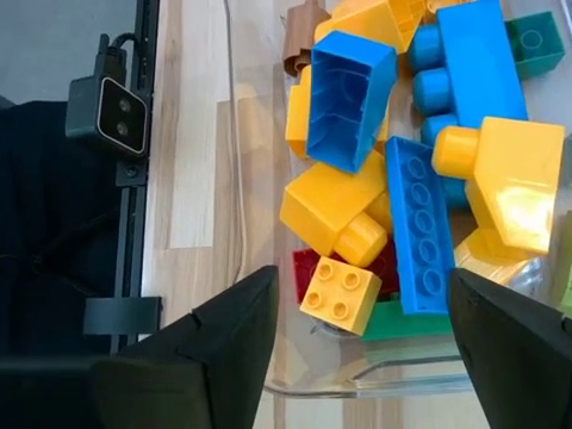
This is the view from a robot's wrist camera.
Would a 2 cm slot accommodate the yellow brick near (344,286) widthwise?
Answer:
No
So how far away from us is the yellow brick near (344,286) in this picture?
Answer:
About 20.1 cm
